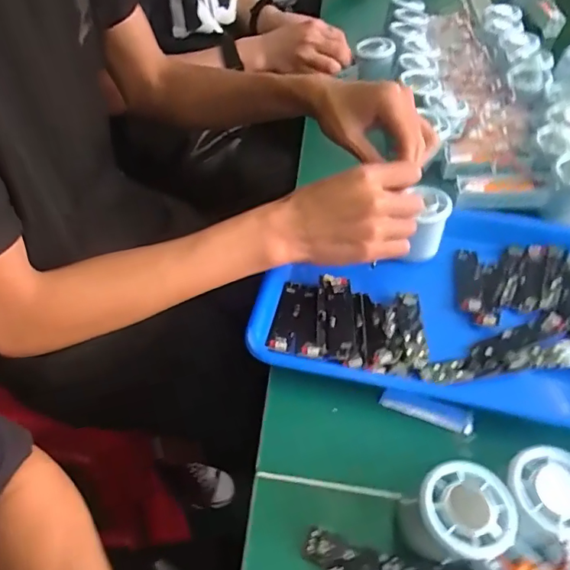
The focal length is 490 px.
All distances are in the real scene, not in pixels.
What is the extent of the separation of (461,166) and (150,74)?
428 mm

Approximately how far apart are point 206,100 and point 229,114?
3.3cm

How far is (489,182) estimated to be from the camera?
0.60 meters

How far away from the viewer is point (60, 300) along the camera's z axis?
37.1 centimetres

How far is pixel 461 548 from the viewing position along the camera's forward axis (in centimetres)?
30.3

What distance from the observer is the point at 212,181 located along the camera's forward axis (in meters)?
0.82

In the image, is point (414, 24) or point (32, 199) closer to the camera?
point (32, 199)

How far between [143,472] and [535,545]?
21.75 inches

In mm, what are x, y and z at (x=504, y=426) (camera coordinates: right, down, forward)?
(175, 117, 415)

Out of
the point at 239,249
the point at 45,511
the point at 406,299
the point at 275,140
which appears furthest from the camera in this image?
the point at 275,140

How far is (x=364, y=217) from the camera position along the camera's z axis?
0.43 meters

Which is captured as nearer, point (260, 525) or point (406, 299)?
point (260, 525)

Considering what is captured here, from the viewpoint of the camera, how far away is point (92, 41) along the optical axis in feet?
1.83

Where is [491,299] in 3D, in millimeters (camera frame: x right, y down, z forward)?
(198, 17, 508)

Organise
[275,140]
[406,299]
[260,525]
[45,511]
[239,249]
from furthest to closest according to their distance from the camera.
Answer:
[275,140] > [406,299] > [239,249] > [260,525] > [45,511]

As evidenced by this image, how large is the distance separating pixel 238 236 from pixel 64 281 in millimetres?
150

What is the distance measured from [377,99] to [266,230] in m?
0.17

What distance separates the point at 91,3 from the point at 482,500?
0.58 m

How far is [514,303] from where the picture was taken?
0.51 metres

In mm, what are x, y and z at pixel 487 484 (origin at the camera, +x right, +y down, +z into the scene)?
(129, 131, 326)

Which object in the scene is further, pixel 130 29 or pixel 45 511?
pixel 130 29

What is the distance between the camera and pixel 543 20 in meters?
0.98

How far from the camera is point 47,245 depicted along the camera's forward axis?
16.89 inches
